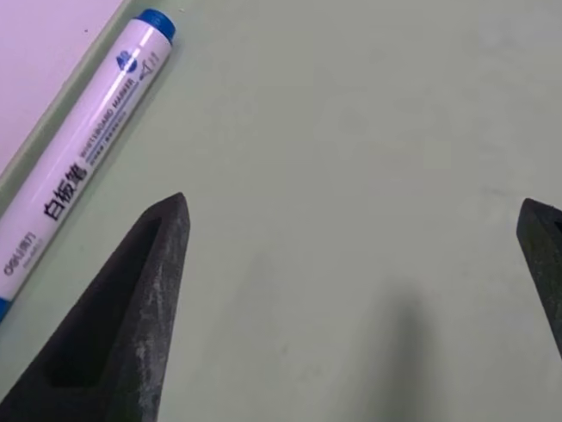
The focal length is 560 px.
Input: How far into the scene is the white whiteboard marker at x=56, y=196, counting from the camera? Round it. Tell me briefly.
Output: Approximately 18 cm.
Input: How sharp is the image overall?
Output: Somewhat soft and slightly blurry.
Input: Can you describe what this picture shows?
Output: A white whiteboard marker with blue ends lies on a plain greenish-grey surface, with two dark gripper fingers at the edges of the view.
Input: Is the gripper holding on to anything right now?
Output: No, the gripper's fingers are open with nothing between them.
